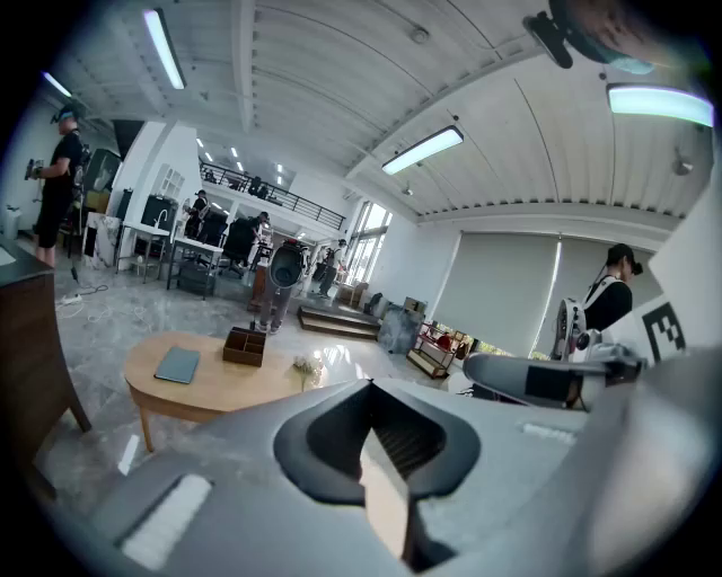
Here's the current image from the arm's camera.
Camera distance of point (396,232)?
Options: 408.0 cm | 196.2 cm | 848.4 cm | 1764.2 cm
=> 408.0 cm
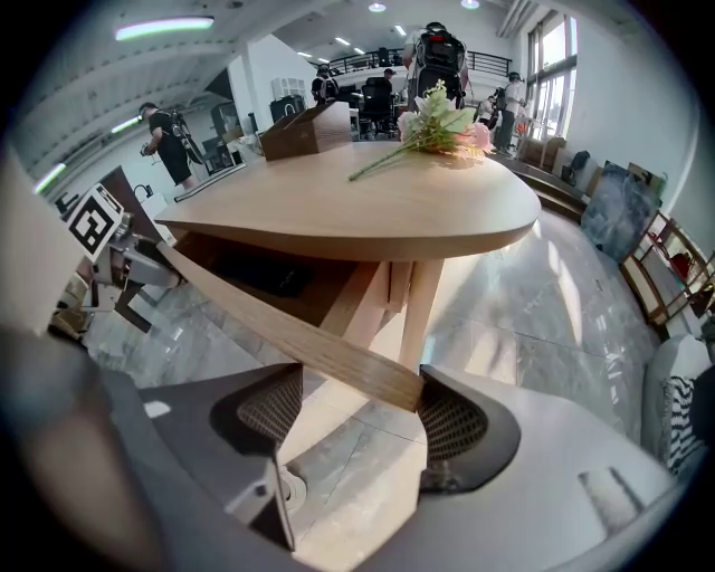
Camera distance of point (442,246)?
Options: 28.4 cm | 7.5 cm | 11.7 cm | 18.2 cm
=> 7.5 cm
